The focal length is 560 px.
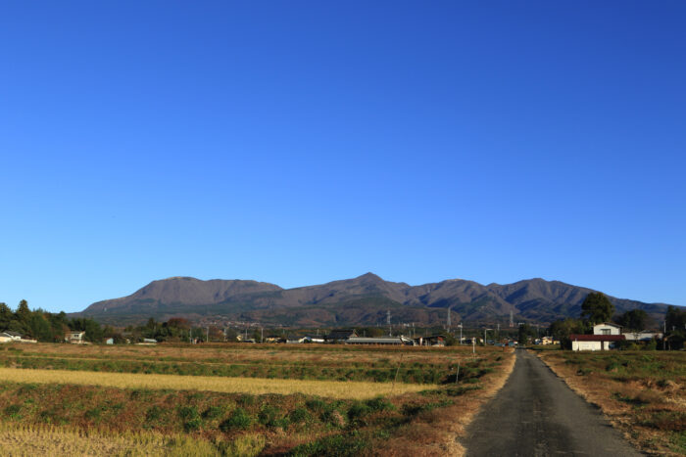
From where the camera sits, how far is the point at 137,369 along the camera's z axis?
61719 millimetres

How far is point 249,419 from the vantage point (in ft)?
84.5

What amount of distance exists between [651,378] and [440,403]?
26416 mm

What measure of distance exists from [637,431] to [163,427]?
67.6 ft

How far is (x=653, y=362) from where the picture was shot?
234ft

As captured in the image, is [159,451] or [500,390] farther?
[500,390]

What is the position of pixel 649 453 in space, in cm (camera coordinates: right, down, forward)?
(917, 675, 1667)

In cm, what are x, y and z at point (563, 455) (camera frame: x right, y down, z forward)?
(648, 667, 1633)

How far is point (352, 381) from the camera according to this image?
52375 millimetres

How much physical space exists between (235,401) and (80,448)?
829 cm

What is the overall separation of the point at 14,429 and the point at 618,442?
26558mm

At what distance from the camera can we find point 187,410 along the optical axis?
27.5 m

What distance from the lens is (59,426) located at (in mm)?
28750

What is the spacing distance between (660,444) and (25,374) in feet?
164

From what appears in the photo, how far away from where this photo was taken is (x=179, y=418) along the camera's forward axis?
27.2 metres

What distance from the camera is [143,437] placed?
23.8m

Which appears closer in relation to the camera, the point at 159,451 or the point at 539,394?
the point at 159,451

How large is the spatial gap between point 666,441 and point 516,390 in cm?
1843

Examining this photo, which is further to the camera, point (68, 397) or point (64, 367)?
point (64, 367)

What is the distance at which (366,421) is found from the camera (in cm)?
2416

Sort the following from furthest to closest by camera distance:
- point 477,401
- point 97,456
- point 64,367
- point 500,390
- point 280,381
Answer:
point 64,367 → point 280,381 → point 500,390 → point 477,401 → point 97,456

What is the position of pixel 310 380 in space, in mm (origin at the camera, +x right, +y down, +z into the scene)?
(-3093, 14312, 52469)

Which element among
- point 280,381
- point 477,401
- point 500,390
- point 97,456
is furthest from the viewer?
point 280,381
